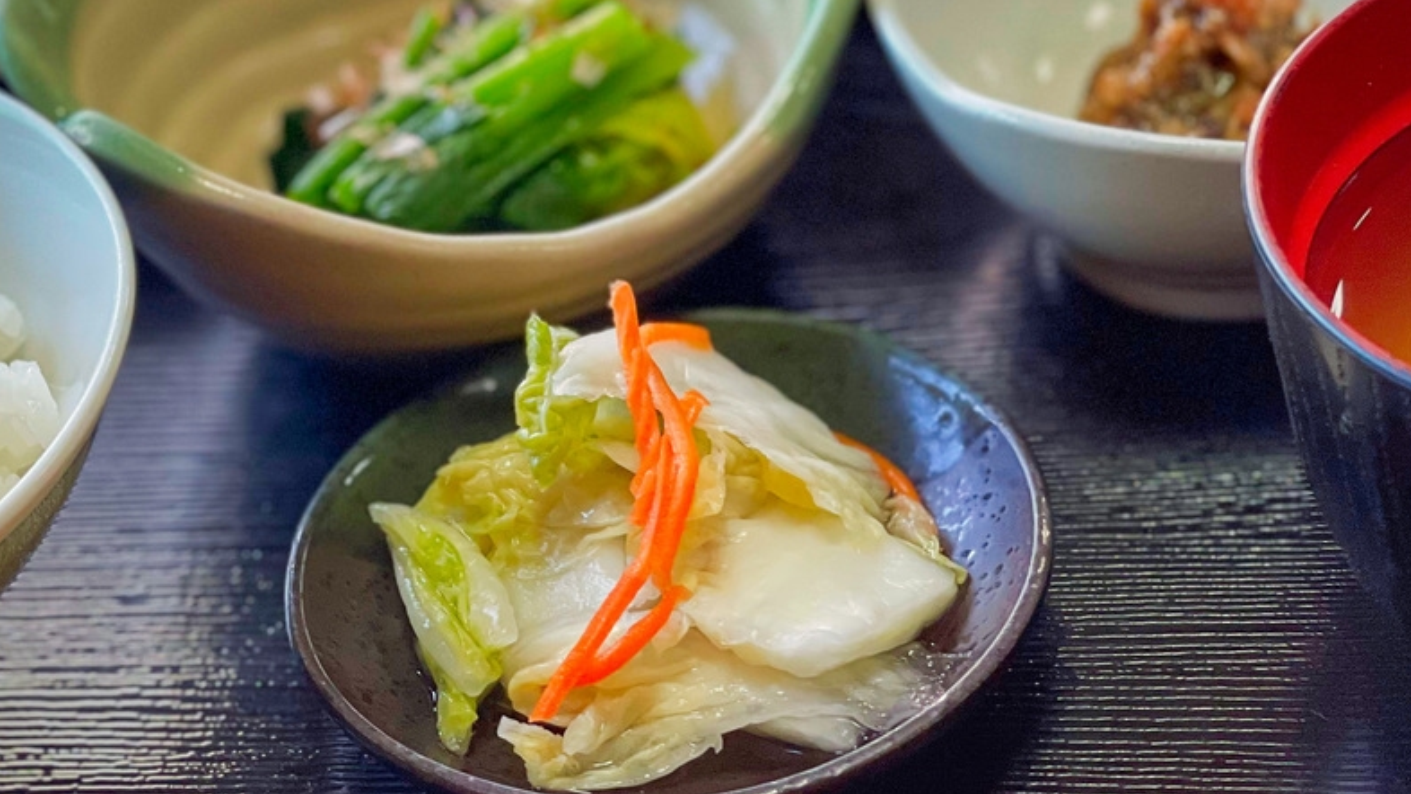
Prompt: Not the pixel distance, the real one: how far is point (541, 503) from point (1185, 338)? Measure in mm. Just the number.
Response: 91

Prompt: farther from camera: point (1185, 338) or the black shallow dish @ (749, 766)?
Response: point (1185, 338)

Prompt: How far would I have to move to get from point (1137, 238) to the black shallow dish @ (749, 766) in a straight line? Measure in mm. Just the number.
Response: 90

